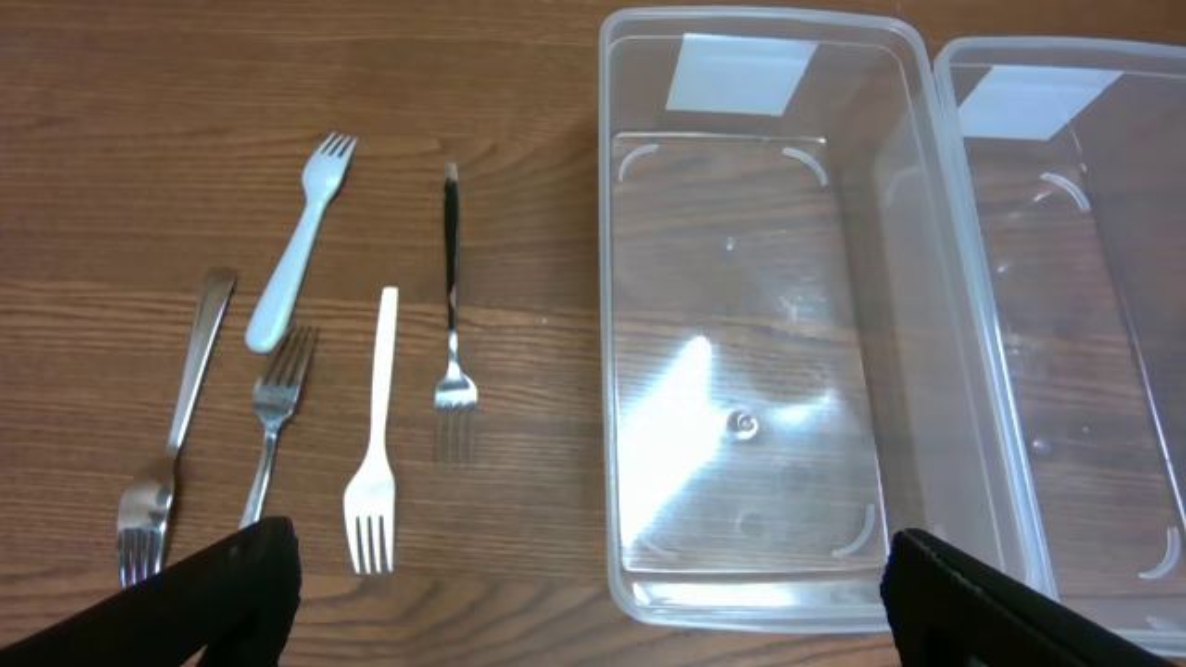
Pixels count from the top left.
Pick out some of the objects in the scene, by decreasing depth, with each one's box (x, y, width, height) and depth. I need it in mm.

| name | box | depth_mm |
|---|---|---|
| clear plastic bin | [936, 37, 250, 617] | 421 |
| white plastic fork | [245, 133, 113, 221] | 392 |
| clear plastic bin | [600, 7, 447, 625] | 372 |
| silver metal fork | [434, 163, 44, 302] | 357 |
| silver metal fork | [239, 326, 80, 202] | 346 |
| white plastic fork | [343, 287, 55, 287] | 331 |
| silver metal fork | [117, 269, 120, 318] | 322 |

